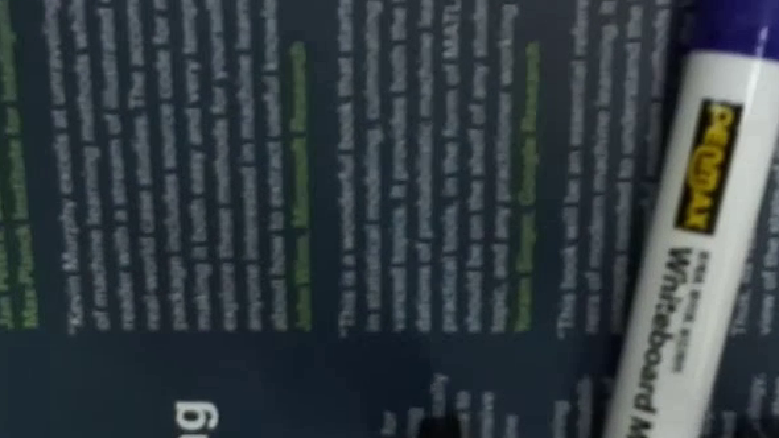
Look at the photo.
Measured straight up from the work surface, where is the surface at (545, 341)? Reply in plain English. Its height is 0.0 cm.
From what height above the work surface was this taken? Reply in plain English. It's 16.0 cm up.
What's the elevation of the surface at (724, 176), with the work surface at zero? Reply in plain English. It's 1.5 cm up.
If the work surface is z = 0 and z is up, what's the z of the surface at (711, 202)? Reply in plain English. Its height is 1.5 cm.
